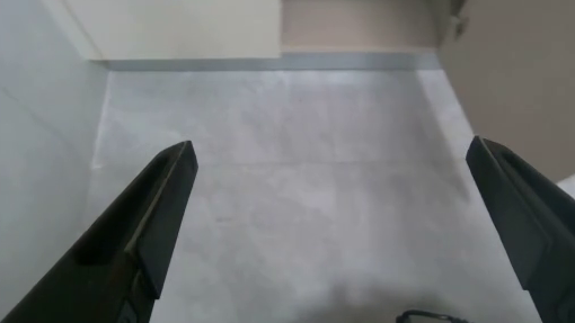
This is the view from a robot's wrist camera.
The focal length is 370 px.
* **far object pixel 317,0 vs pixel 42,16:** Pixel 317,0
* **viewer distance to pixel 351,185:** 81.6 centimetres
* **pixel 177,26 depth (from camera):** 73.8 centimetres
* **camera-to-pixel 270,122 distance:** 87.8 centimetres
